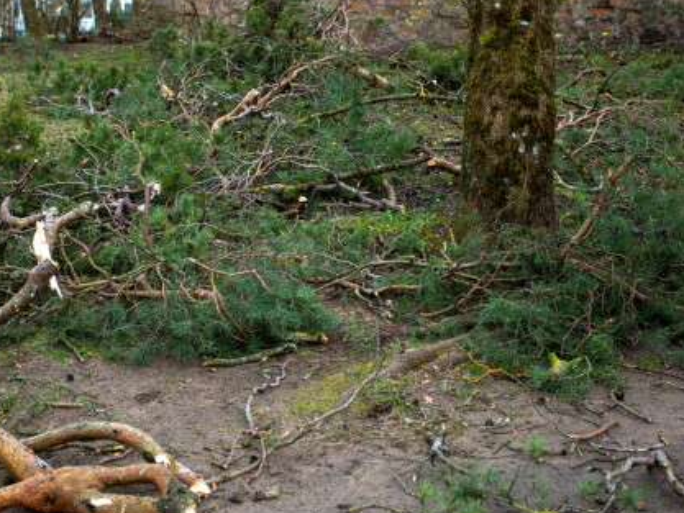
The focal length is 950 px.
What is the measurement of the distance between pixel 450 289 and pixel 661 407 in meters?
1.36

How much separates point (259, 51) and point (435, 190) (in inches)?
90.3

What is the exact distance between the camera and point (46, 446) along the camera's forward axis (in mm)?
3745

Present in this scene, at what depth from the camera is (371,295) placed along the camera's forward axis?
5.40 metres

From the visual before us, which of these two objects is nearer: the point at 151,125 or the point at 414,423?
the point at 414,423

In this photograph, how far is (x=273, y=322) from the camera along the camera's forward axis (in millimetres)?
4737

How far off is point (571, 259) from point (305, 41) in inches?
161

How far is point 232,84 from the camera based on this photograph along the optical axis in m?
8.05

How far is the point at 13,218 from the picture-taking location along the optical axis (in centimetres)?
550

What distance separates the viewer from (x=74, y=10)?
1689 cm

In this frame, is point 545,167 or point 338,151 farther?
point 338,151

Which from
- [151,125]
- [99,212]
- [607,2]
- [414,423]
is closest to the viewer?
[414,423]

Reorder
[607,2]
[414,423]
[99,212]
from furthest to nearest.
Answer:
[607,2] → [99,212] → [414,423]

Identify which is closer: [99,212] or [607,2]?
[99,212]

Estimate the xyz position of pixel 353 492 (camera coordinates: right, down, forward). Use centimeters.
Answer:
(4, 87, 351)

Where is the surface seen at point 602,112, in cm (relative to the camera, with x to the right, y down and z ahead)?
(184, -102, 678)

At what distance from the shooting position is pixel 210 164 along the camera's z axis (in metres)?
6.34

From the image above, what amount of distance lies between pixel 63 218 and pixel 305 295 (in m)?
1.56

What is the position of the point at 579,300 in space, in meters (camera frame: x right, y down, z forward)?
(1.18, 0.22, 4.78)

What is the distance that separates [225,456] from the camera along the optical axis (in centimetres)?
383

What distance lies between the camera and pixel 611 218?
5.10m

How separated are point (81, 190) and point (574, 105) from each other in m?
3.93

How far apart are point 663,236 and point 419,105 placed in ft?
11.7
